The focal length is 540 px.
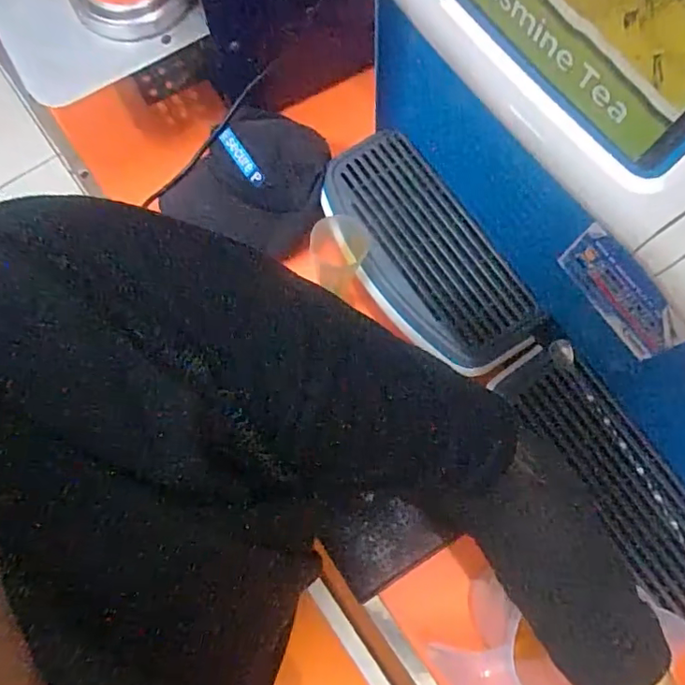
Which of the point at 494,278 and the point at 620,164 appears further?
the point at 494,278

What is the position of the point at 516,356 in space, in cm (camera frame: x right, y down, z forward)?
(16.0, 1.2, 50.1)

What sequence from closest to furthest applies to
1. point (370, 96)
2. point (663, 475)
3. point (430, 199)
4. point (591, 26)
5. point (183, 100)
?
point (591, 26), point (663, 475), point (430, 199), point (183, 100), point (370, 96)

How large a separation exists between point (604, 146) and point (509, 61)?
49 mm

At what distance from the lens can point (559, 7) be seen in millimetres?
178

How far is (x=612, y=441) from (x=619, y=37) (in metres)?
0.386

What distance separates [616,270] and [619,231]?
0.609 ft

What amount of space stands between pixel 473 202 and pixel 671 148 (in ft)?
1.162

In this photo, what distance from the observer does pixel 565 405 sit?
19.02 inches

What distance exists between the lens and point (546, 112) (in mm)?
208

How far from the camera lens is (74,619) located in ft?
1.011

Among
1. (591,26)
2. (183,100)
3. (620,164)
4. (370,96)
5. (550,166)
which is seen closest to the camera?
(591,26)

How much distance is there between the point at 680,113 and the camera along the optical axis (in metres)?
0.167

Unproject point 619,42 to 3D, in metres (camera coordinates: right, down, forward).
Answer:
(0.085, -0.092, 0.167)

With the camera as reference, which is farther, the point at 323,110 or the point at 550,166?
the point at 323,110

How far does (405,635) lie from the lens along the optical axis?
516mm

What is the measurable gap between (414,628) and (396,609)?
23 mm

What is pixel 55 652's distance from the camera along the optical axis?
0.296 m

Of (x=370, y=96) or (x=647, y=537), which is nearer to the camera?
(x=647, y=537)

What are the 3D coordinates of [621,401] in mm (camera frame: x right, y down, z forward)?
(244, 52, 476)

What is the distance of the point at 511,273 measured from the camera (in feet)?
1.708

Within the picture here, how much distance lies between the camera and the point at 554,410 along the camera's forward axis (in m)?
0.486

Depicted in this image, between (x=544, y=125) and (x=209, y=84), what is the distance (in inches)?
18.91
